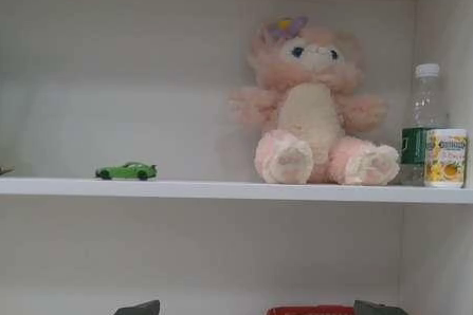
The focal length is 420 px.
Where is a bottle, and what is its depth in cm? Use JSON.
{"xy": [429, 114], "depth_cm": 60.2}
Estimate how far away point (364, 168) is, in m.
0.552
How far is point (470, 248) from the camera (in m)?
0.553
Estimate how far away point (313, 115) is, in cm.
61.6
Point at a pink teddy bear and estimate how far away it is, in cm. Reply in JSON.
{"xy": [304, 106], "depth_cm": 62.3}
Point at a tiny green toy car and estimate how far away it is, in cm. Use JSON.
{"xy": [132, 169], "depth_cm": 56.3}
